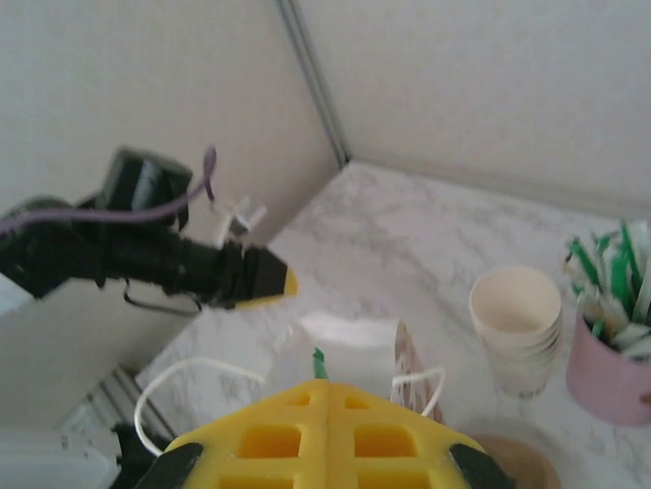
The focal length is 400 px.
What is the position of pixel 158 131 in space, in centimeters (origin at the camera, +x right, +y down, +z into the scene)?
(-30.6, -21.1, 73.0)

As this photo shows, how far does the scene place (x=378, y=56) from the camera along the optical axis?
0.775m

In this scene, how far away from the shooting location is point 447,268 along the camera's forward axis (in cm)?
70.8

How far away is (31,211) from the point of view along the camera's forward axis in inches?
12.88

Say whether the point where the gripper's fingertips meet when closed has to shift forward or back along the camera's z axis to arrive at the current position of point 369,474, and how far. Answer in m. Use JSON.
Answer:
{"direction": "back", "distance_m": 0.036}

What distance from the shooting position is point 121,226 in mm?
367

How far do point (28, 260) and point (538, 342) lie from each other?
0.468 meters

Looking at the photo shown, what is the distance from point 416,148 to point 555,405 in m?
0.579

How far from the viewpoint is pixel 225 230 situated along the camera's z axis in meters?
0.443

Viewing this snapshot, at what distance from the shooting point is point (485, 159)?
781 millimetres

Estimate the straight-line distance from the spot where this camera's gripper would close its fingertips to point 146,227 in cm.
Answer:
33.3

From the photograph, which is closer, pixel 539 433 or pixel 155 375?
pixel 539 433

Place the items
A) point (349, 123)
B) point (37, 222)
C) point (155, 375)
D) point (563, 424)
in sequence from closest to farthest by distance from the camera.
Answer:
point (37, 222)
point (563, 424)
point (155, 375)
point (349, 123)

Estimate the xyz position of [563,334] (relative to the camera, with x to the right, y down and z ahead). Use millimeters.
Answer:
(335, 123, 562)

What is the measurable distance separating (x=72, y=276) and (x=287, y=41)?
71.5 centimetres

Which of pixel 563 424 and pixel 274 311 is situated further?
pixel 274 311

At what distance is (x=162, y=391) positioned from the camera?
740mm

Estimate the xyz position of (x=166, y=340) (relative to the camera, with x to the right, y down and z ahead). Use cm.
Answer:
(-35.0, 20.4, 87.7)

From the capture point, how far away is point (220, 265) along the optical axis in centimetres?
41.0

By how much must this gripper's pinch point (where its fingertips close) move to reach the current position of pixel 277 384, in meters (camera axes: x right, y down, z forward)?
(-0.044, 0.087, 0.264)

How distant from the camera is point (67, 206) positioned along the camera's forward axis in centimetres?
35.6

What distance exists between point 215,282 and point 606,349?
39.1 centimetres

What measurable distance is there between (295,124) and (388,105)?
0.229 m

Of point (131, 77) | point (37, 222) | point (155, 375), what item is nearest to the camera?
point (37, 222)

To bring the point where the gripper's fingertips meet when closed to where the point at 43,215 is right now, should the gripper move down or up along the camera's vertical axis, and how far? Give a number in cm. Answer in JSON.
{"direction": "up", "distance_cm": 6.2}

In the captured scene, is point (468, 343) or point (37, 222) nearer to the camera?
point (37, 222)

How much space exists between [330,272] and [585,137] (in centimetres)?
48.7
